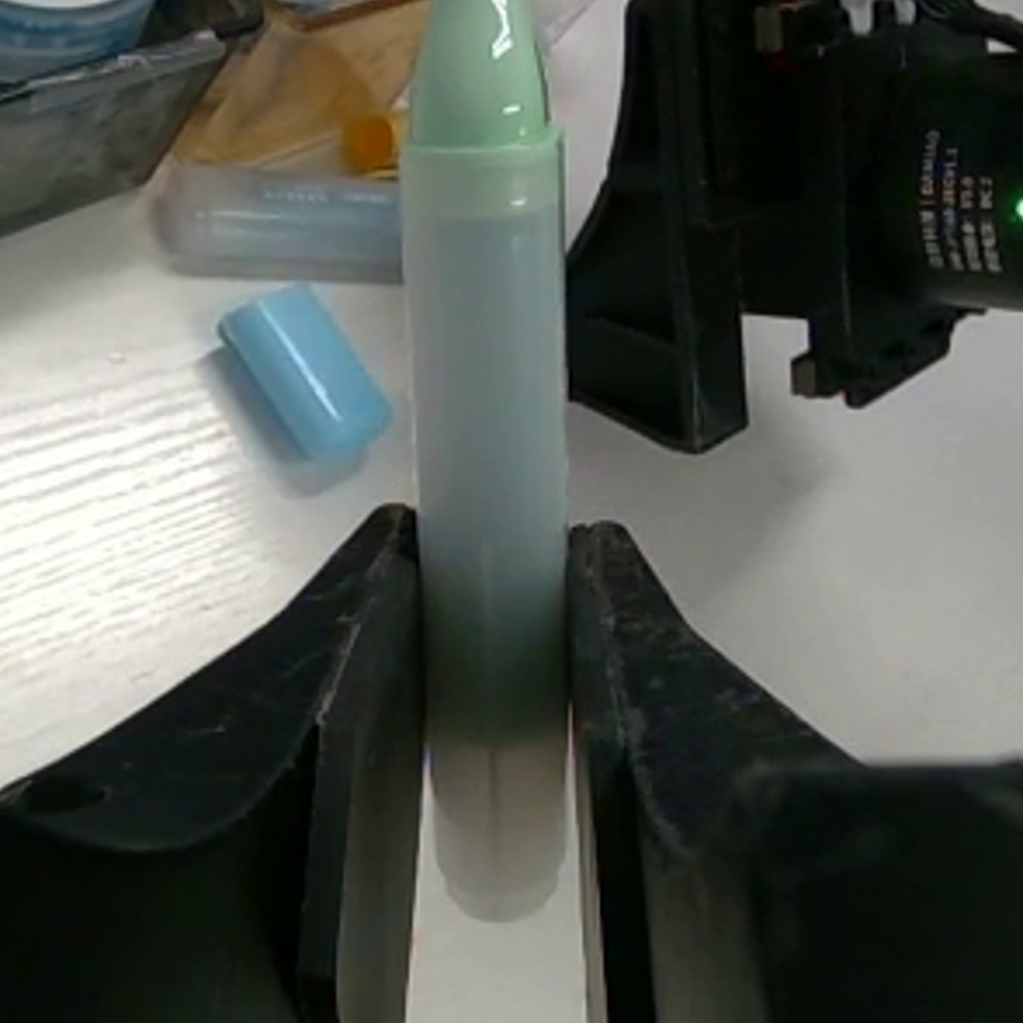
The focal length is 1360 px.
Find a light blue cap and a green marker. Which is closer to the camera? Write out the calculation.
Light blue cap: pixel (286, 338), depth ≈ 30.8 cm
Green marker: pixel (480, 168), depth ≈ 11.1 cm
Depths: 11.1 < 30.8
Answer: green marker
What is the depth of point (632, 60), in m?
0.28
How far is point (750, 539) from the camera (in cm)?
38.3
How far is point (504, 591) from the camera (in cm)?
12.1
